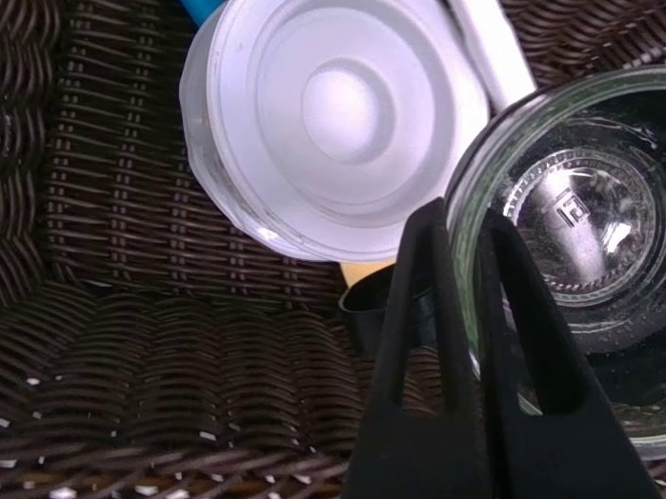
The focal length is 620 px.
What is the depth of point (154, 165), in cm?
23.9
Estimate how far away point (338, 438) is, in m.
0.173
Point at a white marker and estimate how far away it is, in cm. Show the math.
Location: (489, 35)
Edge pixels: (463, 39), (508, 20)
Span in the image = sqrt((508 - 463)**2 + (39 - 20)**2) = 49 px
True span ~ 1.8 cm
Depth = focal length * true span / span in the image = 620 * 1.8 / 49 = 22.8 cm
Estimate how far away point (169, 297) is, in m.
0.238
